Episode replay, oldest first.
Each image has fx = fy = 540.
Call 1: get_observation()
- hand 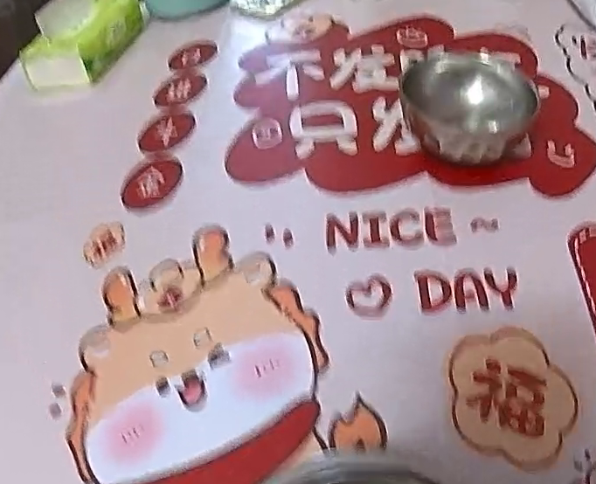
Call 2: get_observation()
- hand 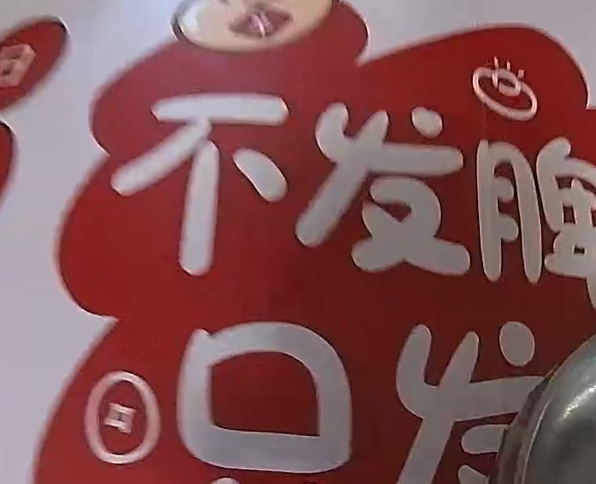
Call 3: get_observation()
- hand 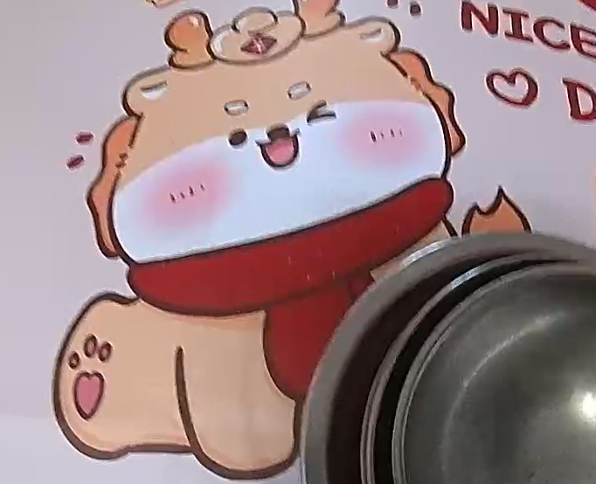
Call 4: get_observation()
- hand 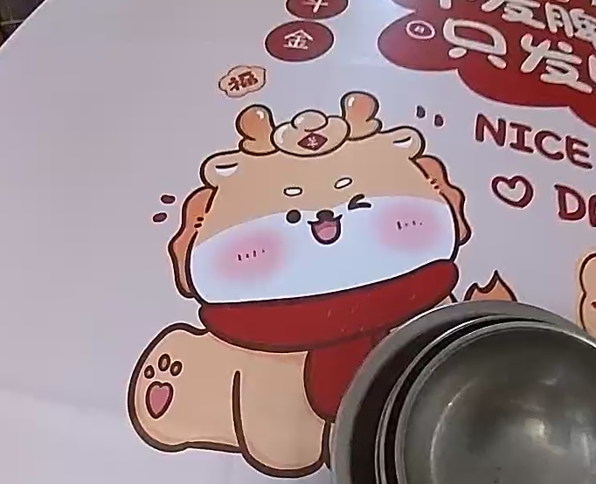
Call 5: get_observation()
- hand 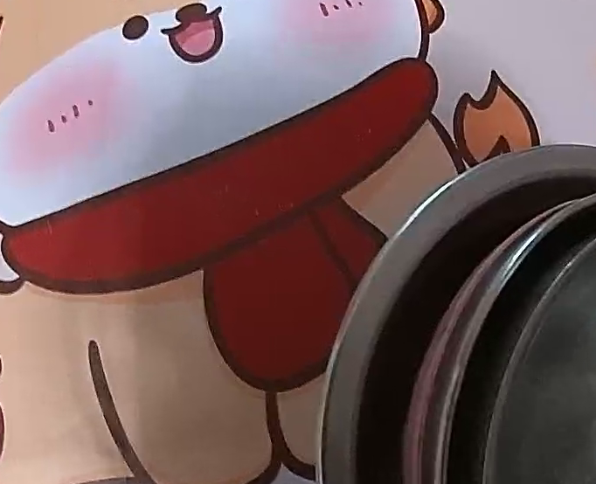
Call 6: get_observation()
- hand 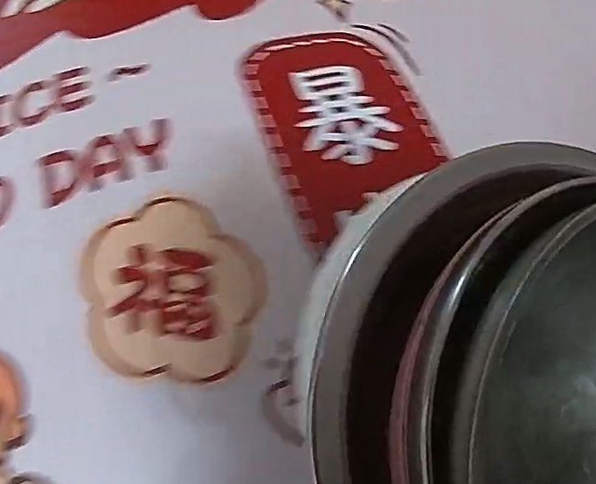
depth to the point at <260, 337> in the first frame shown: 34.5 cm
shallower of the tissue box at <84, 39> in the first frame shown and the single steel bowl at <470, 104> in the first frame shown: the single steel bowl
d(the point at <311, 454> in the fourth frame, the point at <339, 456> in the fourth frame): 5.5 cm
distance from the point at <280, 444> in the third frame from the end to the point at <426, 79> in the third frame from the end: 30.0 cm
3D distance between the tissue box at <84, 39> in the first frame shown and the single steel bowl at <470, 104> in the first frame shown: 42.6 cm
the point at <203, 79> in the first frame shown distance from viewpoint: 54.9 cm
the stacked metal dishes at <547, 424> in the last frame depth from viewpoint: 11.7 cm
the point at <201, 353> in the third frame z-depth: 21.4 cm
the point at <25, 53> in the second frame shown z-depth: 24.0 cm
